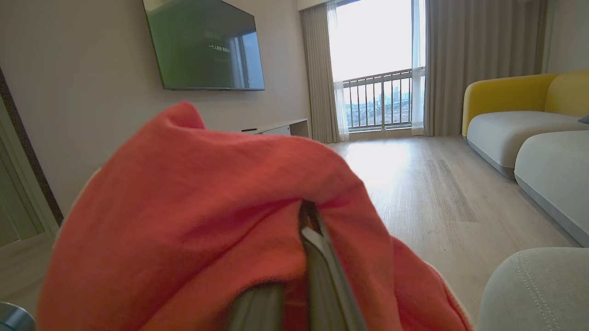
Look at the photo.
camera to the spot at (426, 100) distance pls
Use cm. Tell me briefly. It's roughly 310cm from the lens.
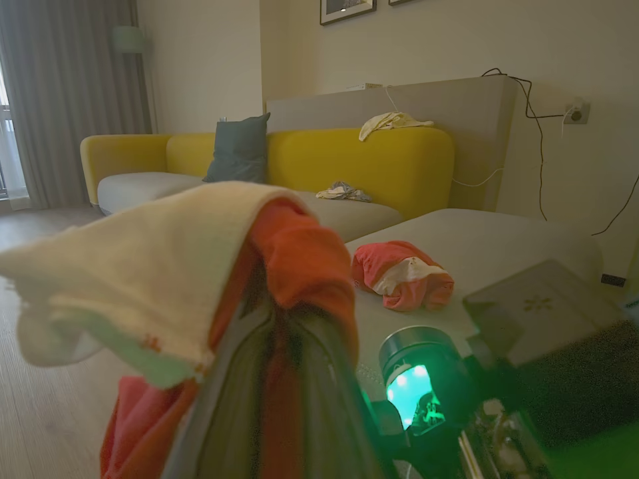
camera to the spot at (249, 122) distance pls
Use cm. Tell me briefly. It's roughly 190cm from the lens.
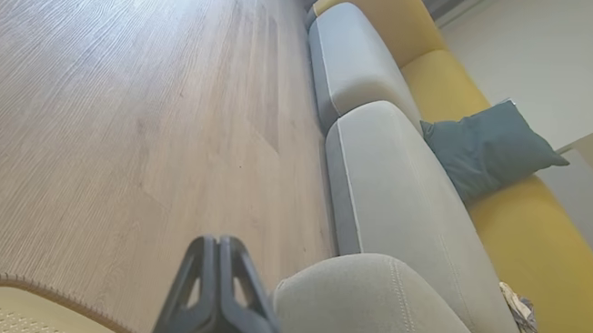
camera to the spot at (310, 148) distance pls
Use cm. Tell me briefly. It's roughly 180cm from the lens.
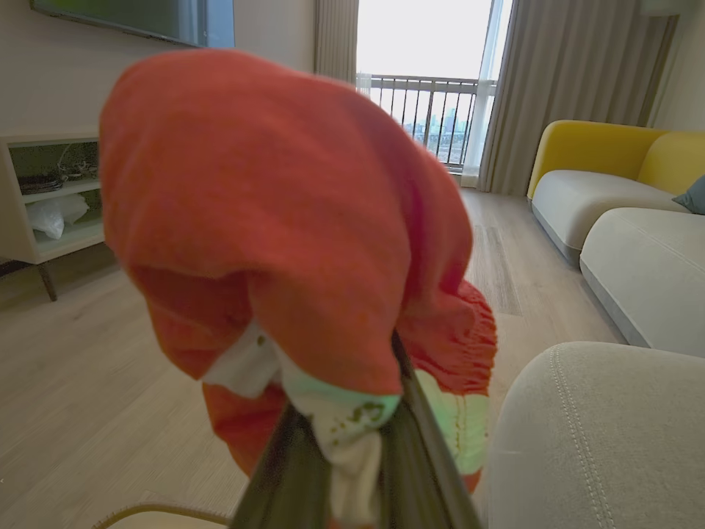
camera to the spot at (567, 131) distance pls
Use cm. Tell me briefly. It's roughly 244cm from the lens.
